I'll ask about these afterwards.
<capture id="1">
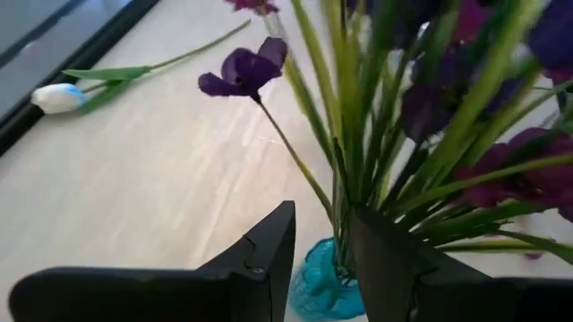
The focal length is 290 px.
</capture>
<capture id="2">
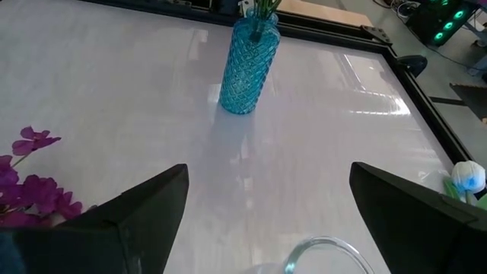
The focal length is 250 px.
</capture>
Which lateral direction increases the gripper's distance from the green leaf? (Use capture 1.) Right.
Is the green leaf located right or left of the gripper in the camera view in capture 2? Right.
